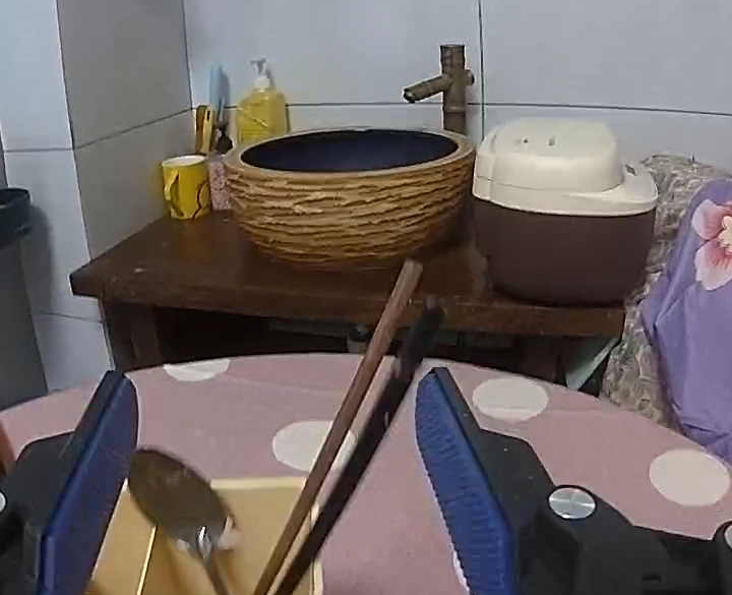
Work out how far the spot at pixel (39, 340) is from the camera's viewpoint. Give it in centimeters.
104.5 centimeters
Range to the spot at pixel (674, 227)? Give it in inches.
30.4 inches
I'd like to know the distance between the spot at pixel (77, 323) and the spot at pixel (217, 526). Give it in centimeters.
87.0 centimeters
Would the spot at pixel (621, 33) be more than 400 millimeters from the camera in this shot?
yes
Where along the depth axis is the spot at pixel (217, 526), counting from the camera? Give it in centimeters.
24.9 centimeters
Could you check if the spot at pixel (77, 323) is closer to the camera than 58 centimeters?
no
